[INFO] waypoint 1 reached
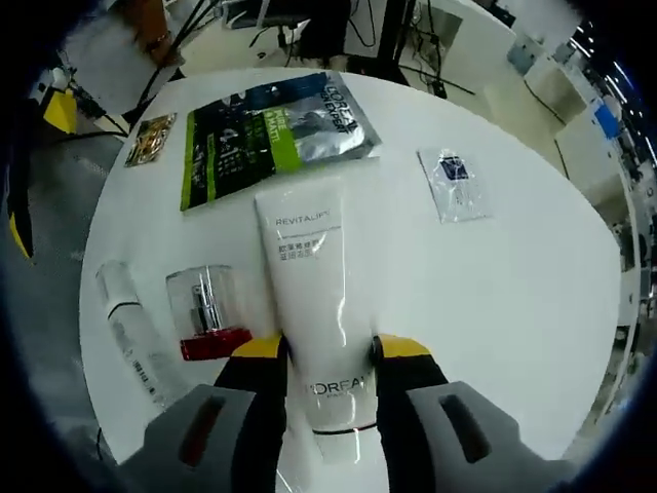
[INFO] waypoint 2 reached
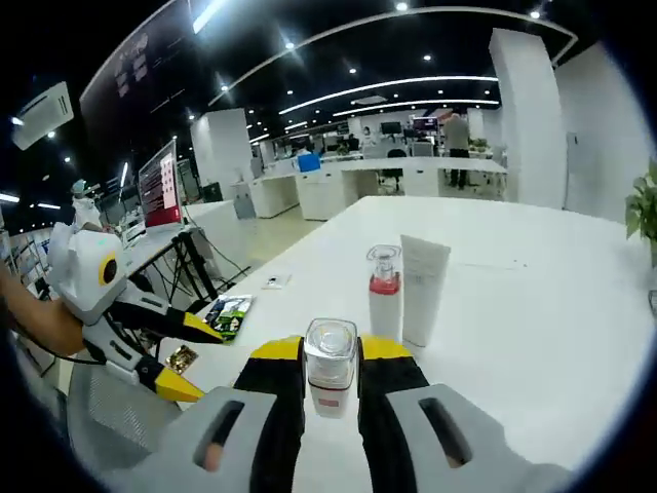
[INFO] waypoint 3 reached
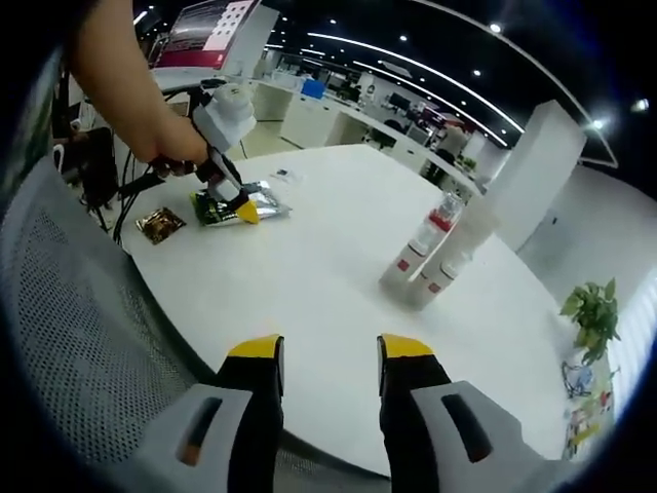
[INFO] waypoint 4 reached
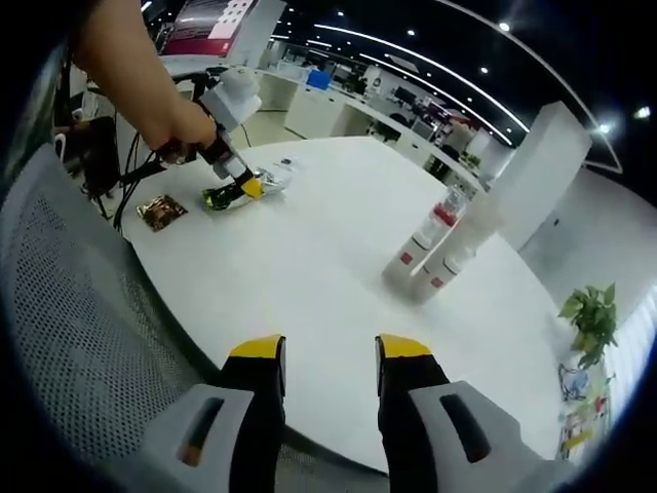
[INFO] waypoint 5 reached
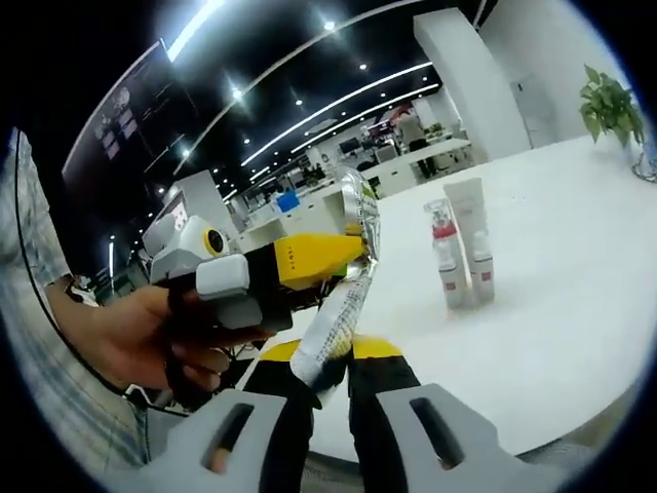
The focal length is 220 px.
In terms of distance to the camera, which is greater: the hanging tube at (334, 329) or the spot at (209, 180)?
The spot at (209, 180)
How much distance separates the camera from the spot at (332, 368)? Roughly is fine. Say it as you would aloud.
Three inches
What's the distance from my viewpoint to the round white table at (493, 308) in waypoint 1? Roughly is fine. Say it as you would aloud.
Five inches
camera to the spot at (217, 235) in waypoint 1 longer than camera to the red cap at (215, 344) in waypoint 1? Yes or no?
Yes
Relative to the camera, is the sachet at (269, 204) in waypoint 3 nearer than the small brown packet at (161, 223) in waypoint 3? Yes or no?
No
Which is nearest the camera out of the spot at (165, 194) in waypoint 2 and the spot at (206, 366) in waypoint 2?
The spot at (206, 366) in waypoint 2
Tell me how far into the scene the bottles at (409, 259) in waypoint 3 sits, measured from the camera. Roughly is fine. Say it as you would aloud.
Eleven inches
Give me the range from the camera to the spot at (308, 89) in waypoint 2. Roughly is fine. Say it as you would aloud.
One hundred sixty-eight inches
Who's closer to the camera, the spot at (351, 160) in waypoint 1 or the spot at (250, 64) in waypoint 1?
The spot at (351, 160) in waypoint 1
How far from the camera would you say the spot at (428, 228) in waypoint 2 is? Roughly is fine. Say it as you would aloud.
Twenty-six inches
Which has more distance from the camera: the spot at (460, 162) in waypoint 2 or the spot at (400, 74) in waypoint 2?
The spot at (400, 74) in waypoint 2
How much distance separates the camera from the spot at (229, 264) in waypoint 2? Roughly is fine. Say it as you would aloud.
Seventy-nine inches
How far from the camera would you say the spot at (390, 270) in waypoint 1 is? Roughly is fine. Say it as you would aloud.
Five inches
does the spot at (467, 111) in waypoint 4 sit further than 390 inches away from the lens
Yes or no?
No
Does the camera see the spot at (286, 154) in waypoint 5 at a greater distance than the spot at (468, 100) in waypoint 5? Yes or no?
Yes
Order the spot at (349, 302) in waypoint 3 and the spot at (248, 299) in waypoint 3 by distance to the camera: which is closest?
The spot at (248, 299) in waypoint 3
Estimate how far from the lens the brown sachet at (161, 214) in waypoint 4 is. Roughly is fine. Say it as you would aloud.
Nine inches
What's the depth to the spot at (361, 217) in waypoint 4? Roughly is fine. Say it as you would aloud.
Seventeen inches
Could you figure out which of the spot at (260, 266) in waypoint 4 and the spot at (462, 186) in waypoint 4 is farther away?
The spot at (462, 186) in waypoint 4
